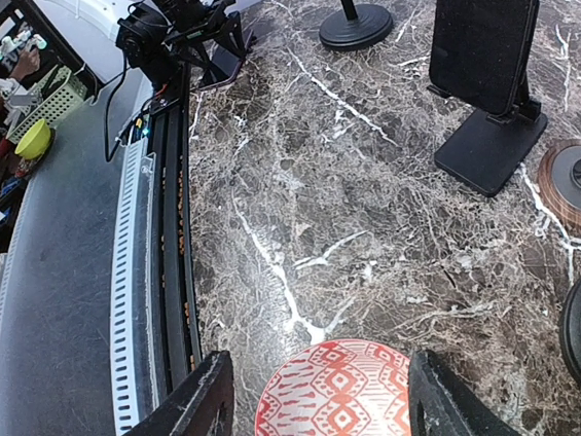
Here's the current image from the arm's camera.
- Image up/down needed from the gripper's centerline for the red patterned dish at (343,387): down
- alignment offset from the tool axis to the black phone at (487,3) (inches): right: 4.2 / up: 4.5
- fingers to the black phone at (487,3) forward along the tool axis (inches): 6.1
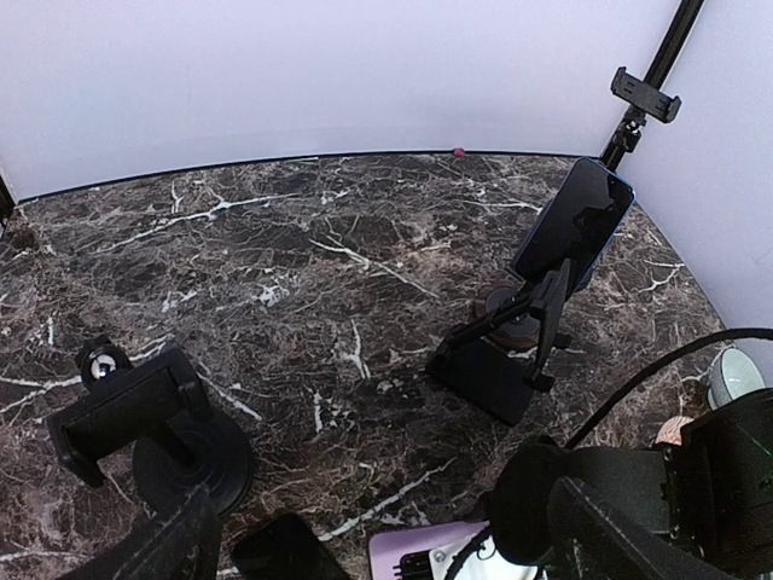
- fingers to the black folding phone stand at (471,365) forward along the tool axis (inches): 11.5
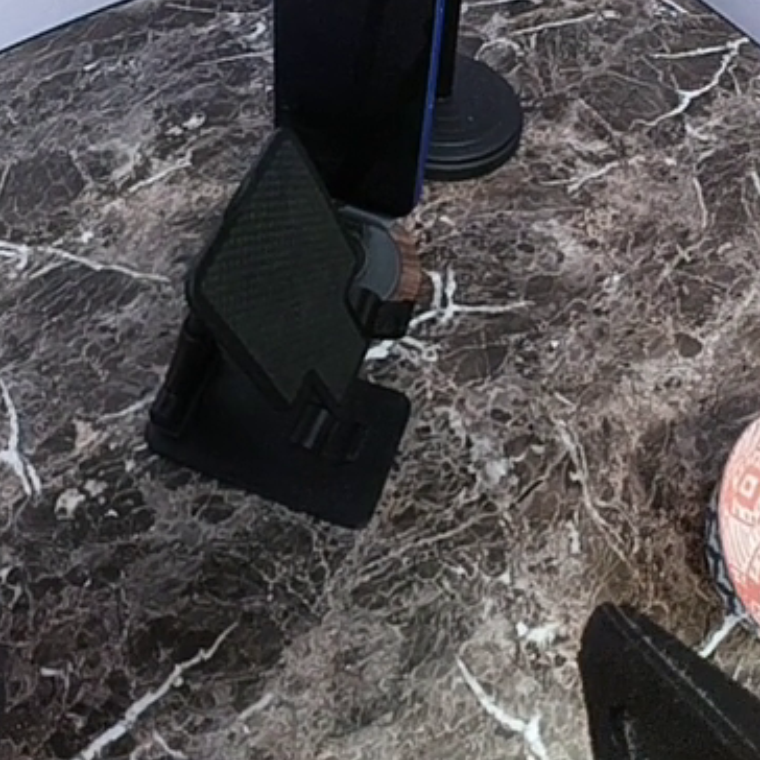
- fingers to the black folding phone stand at (287,322) forward along the tool axis (inches): 5.3
